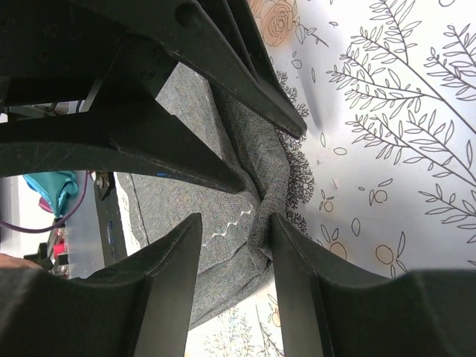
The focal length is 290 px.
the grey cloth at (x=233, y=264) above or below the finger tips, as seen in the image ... below
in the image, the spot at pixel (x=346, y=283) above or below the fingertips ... below
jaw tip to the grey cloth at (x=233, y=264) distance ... 6.1 centimeters
